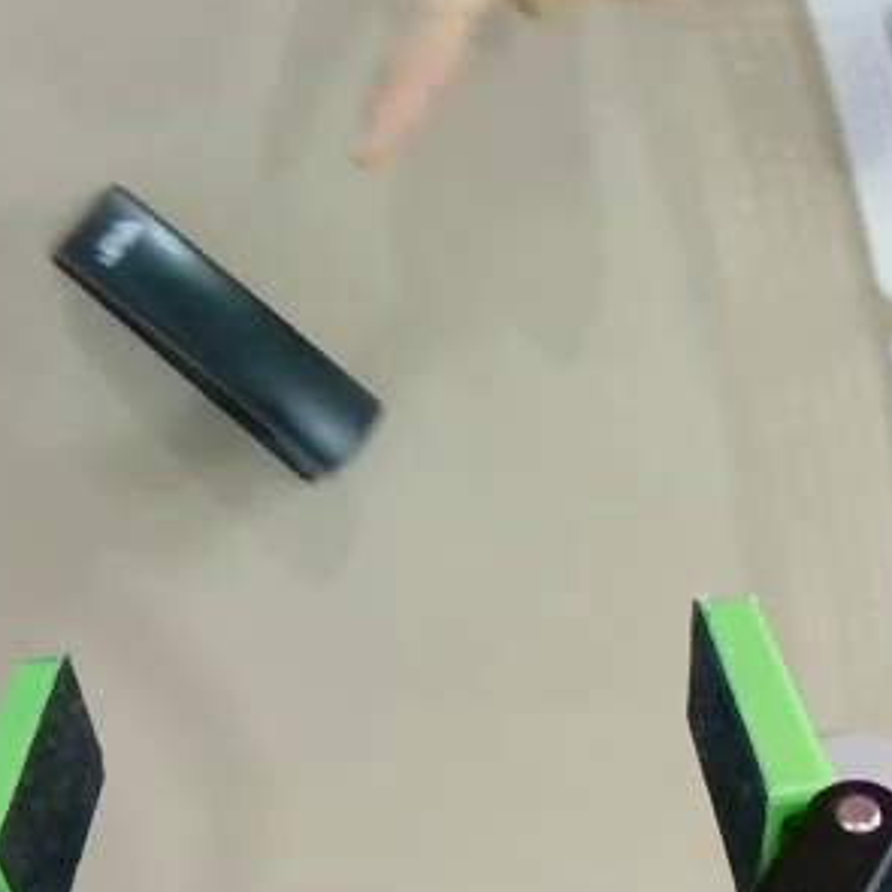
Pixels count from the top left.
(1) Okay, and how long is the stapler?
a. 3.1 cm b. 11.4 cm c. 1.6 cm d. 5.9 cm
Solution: b. 11.4 cm
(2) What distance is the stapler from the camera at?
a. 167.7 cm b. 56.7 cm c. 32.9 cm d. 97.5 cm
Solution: c. 32.9 cm
